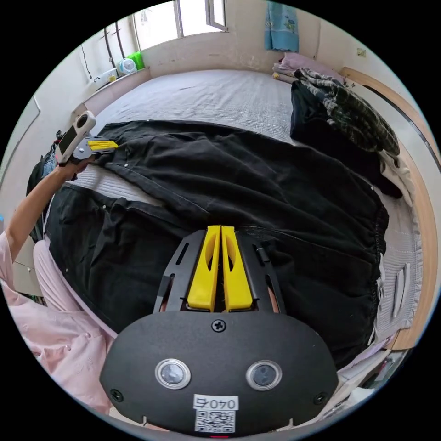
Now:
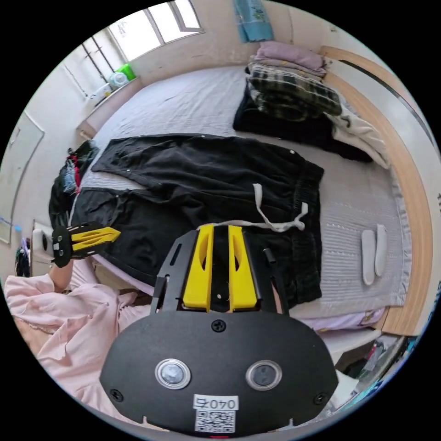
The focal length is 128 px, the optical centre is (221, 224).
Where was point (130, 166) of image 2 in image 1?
[130, 159]
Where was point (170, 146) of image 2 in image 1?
[200, 138]
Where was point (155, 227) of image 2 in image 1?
hidden
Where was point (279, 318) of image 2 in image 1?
on the gripper
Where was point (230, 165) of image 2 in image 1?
[310, 187]
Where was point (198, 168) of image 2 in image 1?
[266, 183]
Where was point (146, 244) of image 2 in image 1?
hidden
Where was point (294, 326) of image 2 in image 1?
on the gripper
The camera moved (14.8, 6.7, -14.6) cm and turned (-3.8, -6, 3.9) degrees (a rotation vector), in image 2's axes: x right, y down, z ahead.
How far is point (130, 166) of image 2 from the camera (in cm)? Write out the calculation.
In image 1: (130, 159)
Lens distortion: too large to triangulate
Depth by eye ≈ 39.8 cm
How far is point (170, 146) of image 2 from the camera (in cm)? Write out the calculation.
In image 1: (200, 138)
Lens distortion: too large to triangulate
Depth by eye ≈ 38.9 cm
